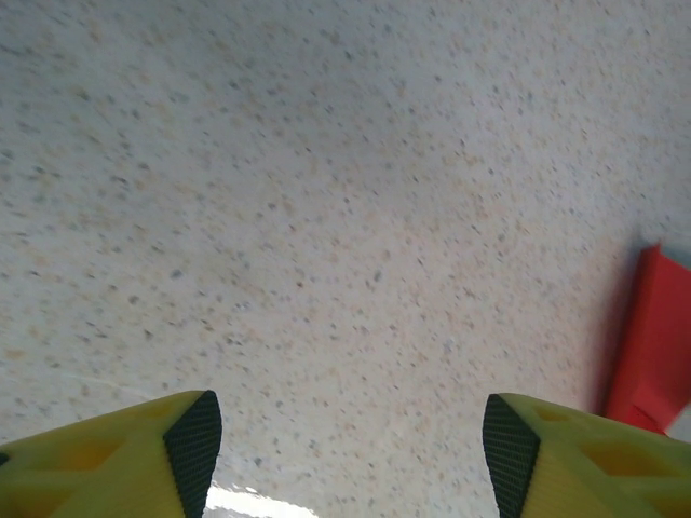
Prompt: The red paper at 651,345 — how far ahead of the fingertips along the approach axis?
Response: 17.7 centimetres

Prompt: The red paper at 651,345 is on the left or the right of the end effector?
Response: right

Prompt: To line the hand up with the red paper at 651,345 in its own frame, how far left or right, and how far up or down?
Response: right by 21.8 centimetres, down by 12.1 centimetres

